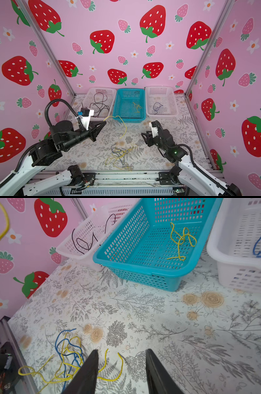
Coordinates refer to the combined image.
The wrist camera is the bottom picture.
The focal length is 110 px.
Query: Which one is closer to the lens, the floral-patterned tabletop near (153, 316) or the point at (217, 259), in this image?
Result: point at (217, 259)
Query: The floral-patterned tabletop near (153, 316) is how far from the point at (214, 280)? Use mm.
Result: 161
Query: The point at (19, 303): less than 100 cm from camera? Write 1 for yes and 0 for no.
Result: 1
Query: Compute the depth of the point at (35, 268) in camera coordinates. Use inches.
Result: 22.4
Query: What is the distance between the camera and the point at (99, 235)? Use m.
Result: 0.584
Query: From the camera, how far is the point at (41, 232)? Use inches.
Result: 21.9
